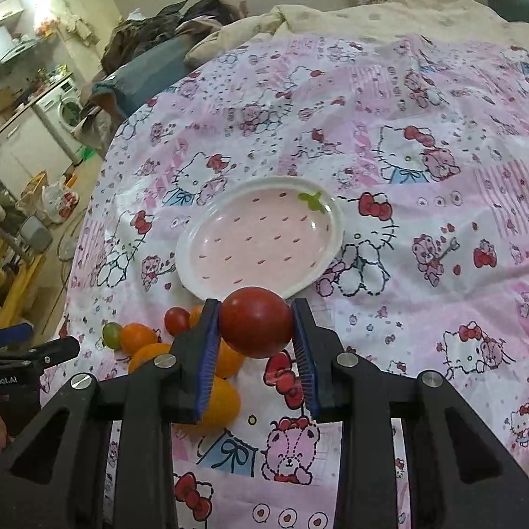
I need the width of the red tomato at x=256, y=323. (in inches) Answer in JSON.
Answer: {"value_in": 1.1}
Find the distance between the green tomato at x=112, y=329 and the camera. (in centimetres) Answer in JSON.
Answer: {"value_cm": 29.1}
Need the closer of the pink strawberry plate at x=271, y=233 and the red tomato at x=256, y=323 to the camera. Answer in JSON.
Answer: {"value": "red tomato"}
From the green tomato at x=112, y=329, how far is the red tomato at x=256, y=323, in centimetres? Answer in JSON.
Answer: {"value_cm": 27.0}
